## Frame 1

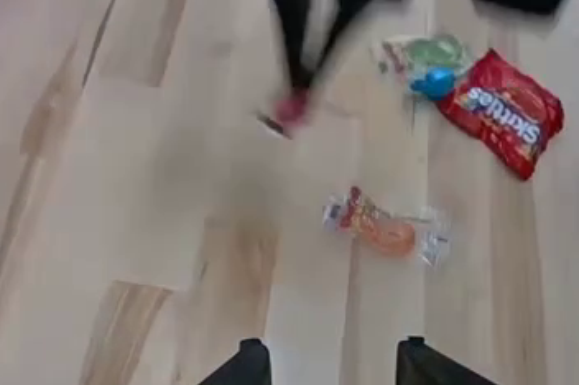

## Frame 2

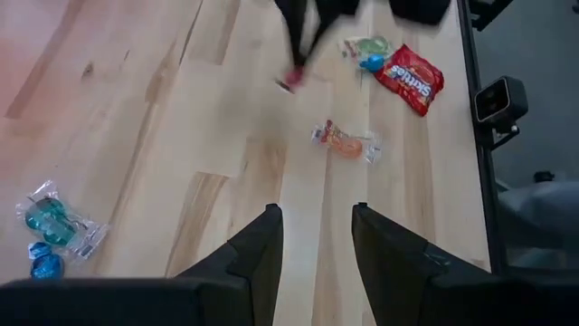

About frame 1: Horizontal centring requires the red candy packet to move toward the left.
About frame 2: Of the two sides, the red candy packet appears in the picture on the right.
